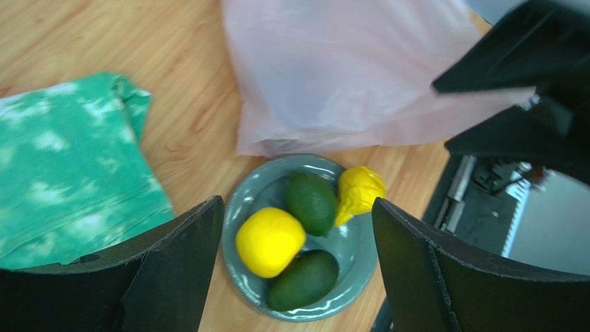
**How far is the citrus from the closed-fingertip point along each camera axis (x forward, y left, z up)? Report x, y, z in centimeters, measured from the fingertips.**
(17.9, 3.1, -6.1)

